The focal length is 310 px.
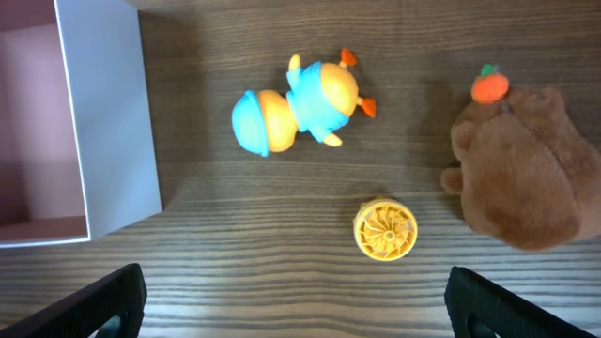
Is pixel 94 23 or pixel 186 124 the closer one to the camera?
pixel 94 23

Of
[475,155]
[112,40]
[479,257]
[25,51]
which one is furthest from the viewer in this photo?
[25,51]

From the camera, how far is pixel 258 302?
28.9 cm

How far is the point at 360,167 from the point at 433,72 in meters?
0.102

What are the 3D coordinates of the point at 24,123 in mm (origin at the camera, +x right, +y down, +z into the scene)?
(-266, -43, 294)

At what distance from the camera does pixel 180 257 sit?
292 millimetres

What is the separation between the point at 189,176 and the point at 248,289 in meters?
0.121

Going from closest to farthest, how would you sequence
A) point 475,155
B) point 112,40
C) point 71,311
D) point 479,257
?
1. point 71,311
2. point 475,155
3. point 112,40
4. point 479,257

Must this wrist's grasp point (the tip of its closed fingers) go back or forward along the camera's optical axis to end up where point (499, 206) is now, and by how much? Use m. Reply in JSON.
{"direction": "forward", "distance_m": 0.105}

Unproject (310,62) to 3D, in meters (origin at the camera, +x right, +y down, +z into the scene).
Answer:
(0.011, -0.093, 0.268)

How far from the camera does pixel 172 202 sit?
0.947 feet

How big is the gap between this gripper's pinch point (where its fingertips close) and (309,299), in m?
0.209

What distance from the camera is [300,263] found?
0.926 ft

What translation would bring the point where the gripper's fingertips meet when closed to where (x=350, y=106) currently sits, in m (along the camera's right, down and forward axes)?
(0.041, -0.082, 0.139)

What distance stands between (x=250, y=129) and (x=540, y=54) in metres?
0.247

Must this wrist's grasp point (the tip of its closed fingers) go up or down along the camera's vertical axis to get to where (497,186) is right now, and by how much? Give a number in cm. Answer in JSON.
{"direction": "up", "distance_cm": 2.3}

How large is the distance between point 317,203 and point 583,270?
23.5 cm

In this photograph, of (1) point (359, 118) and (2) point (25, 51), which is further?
(2) point (25, 51)

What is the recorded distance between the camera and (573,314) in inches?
10.37

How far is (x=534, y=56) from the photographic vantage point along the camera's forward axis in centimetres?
25.1

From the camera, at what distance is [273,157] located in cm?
27.7

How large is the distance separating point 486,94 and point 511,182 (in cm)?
6.7

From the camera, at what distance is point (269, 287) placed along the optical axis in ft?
0.940

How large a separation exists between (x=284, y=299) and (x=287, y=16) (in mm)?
258

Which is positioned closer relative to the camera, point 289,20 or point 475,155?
point 475,155

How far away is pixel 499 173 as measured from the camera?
194 mm

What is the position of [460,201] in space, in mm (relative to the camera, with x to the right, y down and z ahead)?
(142, 29, 265)
